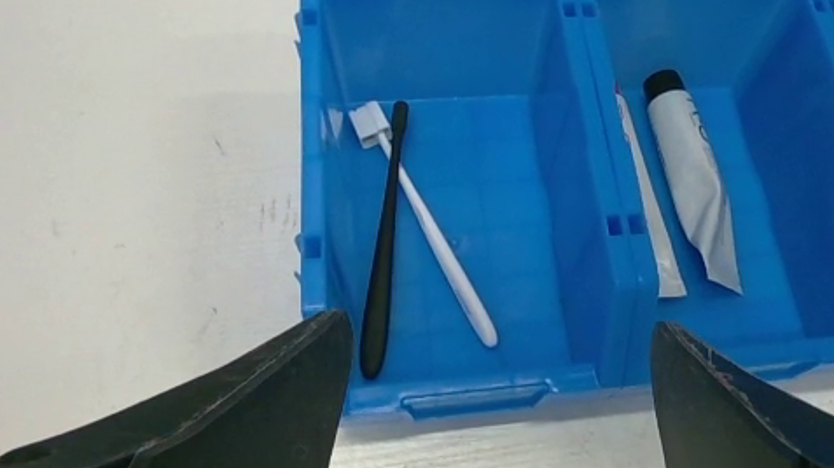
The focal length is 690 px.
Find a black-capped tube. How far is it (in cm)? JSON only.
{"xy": [693, 173], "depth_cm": 43.7}
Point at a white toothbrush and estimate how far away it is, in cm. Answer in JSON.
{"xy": [434, 236], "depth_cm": 41.6}
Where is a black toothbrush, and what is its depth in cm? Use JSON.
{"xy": [380, 255], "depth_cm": 40.8}
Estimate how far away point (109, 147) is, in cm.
43.7
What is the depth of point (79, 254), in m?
0.406
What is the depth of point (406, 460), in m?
0.378
